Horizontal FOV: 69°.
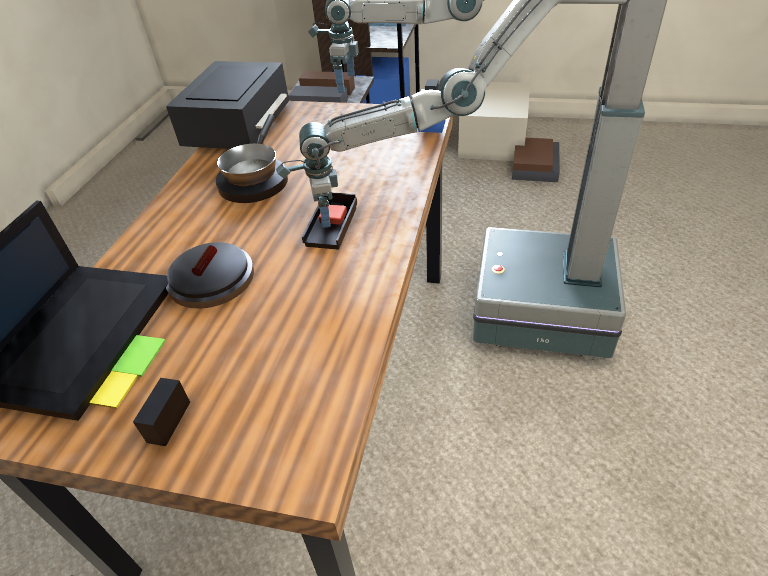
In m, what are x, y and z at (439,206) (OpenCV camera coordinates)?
(0.215, -0.316, 2.171)

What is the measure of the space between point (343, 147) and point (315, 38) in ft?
8.407

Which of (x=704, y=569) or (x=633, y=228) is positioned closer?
(x=704, y=569)

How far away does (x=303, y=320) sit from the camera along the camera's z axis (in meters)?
1.252

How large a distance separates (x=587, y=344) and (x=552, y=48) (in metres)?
2.050

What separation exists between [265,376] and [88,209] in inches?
95.95

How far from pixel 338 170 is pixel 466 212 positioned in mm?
1243

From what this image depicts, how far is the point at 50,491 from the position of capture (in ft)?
4.121

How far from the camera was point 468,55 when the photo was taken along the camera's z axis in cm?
340.8

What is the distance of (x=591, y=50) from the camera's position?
10.625 feet

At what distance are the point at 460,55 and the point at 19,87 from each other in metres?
2.423

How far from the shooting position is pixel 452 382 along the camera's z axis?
206.0 cm

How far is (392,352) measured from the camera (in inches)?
85.93

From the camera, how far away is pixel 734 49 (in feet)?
10.098

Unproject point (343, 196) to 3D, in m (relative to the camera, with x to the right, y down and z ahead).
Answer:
(-0.111, -0.250, 1.533)

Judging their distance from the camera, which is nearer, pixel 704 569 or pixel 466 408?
pixel 704 569

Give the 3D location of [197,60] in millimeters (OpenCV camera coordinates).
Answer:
(-1271, -1551, 3820)

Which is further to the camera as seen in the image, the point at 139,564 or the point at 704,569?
the point at 139,564

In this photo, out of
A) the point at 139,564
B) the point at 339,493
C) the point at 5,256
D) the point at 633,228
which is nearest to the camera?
the point at 339,493

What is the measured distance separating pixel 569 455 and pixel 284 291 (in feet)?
3.639

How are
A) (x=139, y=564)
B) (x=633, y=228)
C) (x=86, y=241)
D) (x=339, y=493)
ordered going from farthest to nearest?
(x=86, y=241)
(x=633, y=228)
(x=139, y=564)
(x=339, y=493)

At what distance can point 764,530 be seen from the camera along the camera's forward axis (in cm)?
160.9

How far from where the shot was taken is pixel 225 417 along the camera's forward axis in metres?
1.076
